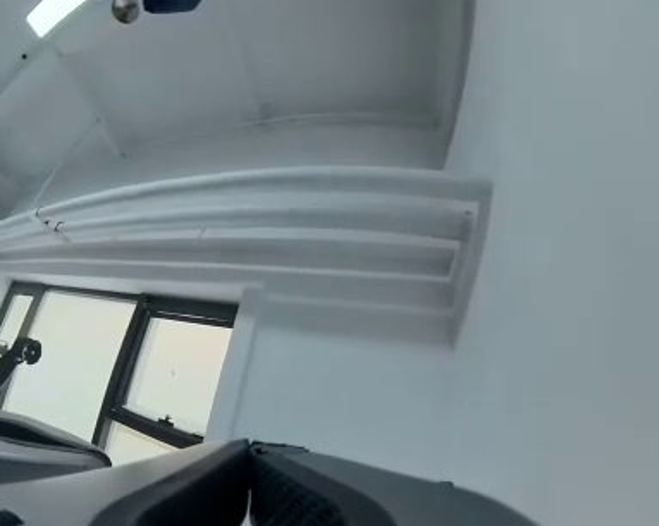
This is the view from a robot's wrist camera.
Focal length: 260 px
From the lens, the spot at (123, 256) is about 1.58 m away.
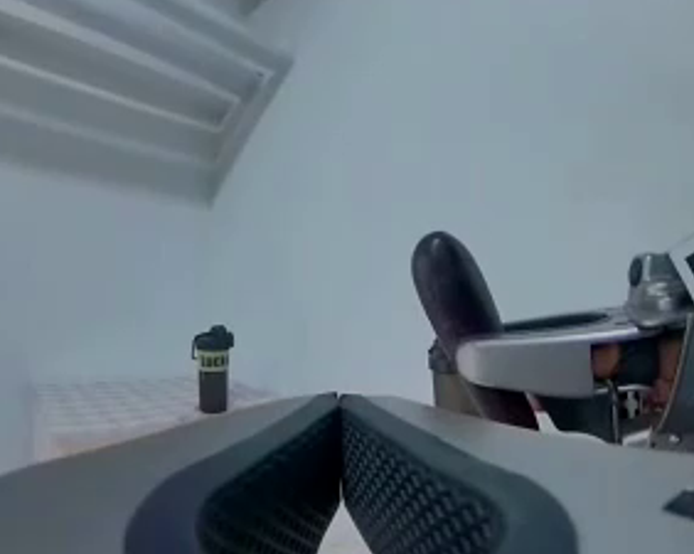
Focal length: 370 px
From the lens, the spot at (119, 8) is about 0.90 m away.
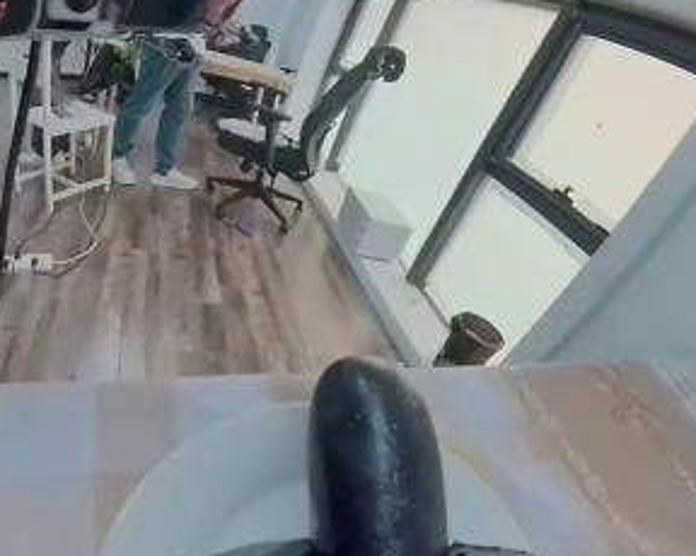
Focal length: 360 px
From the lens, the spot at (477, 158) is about 1.90 m away.
